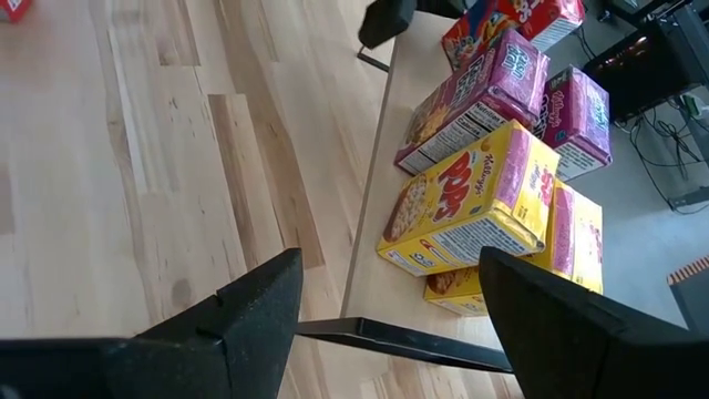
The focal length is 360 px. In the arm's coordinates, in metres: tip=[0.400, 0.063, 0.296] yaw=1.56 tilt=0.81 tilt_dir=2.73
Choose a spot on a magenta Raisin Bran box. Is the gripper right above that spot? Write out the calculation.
Magenta Raisin Bran box: pixel (491, 93)
Spot straight below the gripper: (259, 316)
Gap right in the picture ≈ 0.094 m
Gap up in the picture ≈ 0.122 m
Picture right, in the arm's axes = (cos(yaw), sin(yaw)) = (cos(1.56), sin(1.56)) = (0.011, 1.000)
Picture up, in the arm's axes = (-sin(yaw), cos(yaw)) = (-1.000, 0.011)
Move = gap right × picture right + gap up × picture up = 0.094 × (0.011, 1.000) + 0.122 × (-1.000, 0.011) = (-0.121, 0.095) m
Goal = tip + move = (0.400, 0.063) + (-0.121, 0.095) = (0.279, 0.158) m
Length of the move = √((-0.121)² + 0.095²) = 0.154 m
Lined up (within 0.02 m)? 0.154 ≥ 0.02, so no
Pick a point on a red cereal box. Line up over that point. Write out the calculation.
Red cereal box: pixel (545, 20)
Spot straight below the gripper: (259, 316)
Gap right in the picture ≈ 0.179 m
Gap up in the picture ≈ 0.232 m
Picture right, in the arm's axes = (cos(yaw), sin(yaw)) = (cos(1.56), sin(1.56)) = (0.011, 1.000)
Picture up, in the arm's axes = (-sin(yaw), cos(yaw)) = (-1.000, 0.011)
Move = gap right × picture right + gap up × picture up = 0.179 × (0.011, 1.000) + 0.232 × (-1.000, 0.011) = (-0.230, 0.182) m
Goal = tip + move = (0.400, 0.063) + (-0.230, 0.182) = (0.170, 0.245) m
Length of the move = √((-0.230)² + 0.182²) = 0.293 m
Lined up to begin with (within 0.02 m)? 0.293 ≥ 0.02, so no
